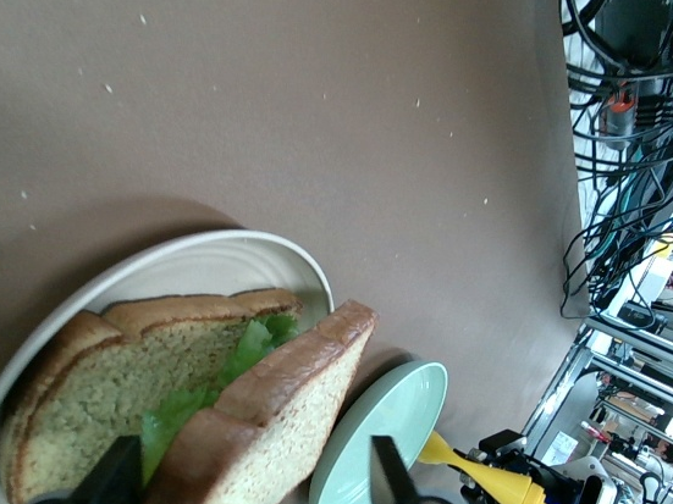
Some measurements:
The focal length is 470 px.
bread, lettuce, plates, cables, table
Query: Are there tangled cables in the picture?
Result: Yes, on the right side.
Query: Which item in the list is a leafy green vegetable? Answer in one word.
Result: Lettuce
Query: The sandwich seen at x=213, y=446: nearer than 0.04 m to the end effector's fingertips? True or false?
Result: true
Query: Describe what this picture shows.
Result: Slices of bread with a green leaf between them sit at a plate on a brownish surface, with a smaller pale green dish, a yellow object and a tangle of cables nearby.
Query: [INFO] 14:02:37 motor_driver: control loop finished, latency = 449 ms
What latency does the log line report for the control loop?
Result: The log line reports a latency of 449 ms.
